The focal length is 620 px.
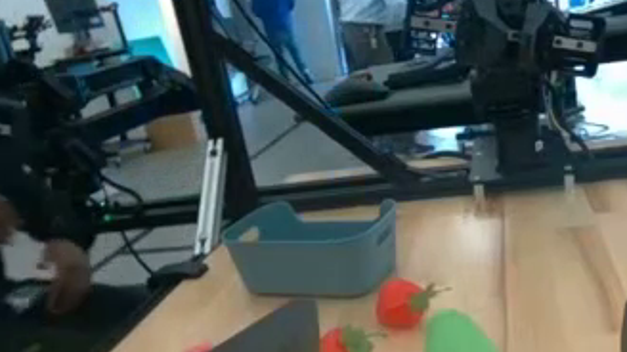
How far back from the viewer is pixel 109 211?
0.918m

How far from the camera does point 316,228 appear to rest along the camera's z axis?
65.6 cm

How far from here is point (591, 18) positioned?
1.804ft

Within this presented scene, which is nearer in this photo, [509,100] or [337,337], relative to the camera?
[337,337]

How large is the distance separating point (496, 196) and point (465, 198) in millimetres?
37

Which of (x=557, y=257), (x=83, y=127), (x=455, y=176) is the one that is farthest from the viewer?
(x=83, y=127)

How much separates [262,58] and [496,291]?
17.32 inches

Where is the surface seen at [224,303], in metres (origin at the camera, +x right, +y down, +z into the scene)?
(-0.081, 0.120, 0.600)

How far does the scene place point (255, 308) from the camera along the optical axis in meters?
0.572

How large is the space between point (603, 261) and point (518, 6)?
0.242 meters

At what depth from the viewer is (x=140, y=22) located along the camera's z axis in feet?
17.309

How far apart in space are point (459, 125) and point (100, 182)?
57.4cm

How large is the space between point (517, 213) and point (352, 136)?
0.748ft

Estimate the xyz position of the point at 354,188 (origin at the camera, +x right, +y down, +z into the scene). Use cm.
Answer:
(5.6, 1.7, 81.7)

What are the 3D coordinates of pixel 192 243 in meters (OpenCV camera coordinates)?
(-0.148, 0.086, 0.809)

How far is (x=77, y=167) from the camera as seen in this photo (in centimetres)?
89.4

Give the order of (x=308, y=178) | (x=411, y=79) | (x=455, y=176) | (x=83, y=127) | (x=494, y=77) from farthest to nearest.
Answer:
(x=411, y=79)
(x=308, y=178)
(x=83, y=127)
(x=455, y=176)
(x=494, y=77)

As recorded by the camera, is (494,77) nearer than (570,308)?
No

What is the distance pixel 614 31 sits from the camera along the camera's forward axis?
37.83 inches

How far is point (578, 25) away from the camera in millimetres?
551

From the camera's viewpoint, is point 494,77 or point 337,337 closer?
point 337,337

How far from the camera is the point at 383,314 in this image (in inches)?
19.14

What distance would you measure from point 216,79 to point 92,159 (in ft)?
0.762
